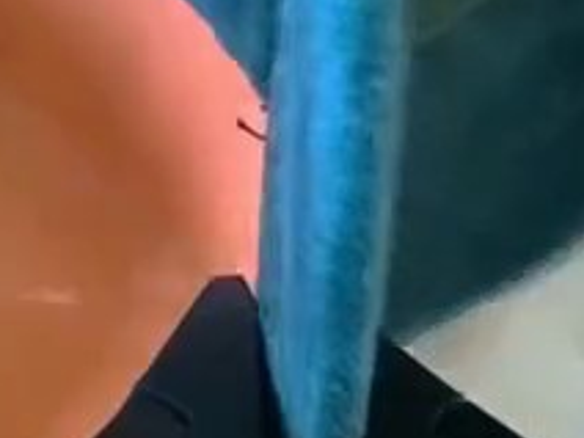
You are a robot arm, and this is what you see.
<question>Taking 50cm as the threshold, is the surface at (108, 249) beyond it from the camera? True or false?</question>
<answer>false</answer>
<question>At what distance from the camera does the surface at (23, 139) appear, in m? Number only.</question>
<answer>0.296</answer>
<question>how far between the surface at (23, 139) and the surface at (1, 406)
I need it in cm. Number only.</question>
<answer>8.9</answer>
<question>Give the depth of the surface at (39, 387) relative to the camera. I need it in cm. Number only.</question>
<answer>27.3</answer>
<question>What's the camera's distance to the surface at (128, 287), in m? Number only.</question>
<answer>0.295</answer>
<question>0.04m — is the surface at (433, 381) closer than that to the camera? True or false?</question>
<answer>false</answer>
